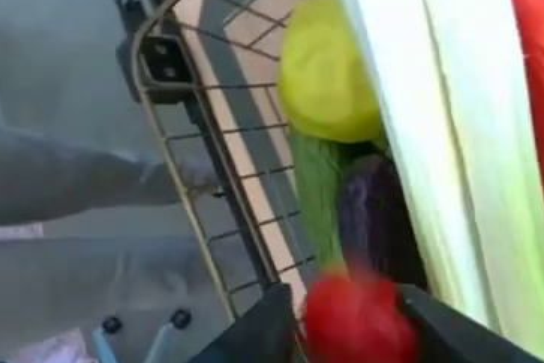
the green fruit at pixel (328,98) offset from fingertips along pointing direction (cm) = 14.1
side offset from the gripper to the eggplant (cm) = 2.1 right
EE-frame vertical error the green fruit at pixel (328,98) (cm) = 2.9 up
